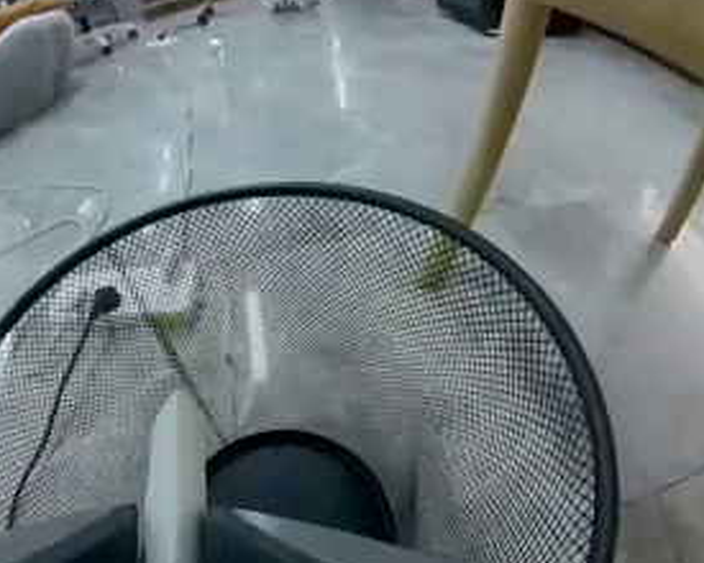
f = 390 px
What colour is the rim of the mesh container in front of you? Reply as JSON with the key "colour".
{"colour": "black"}

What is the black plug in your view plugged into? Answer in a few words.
A white power strip

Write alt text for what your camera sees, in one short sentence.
A robot gripper reaches over a black mesh bin on a shiny grey floor, with cables and wooden furniture legs nearby.

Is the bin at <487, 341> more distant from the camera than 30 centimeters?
Yes.

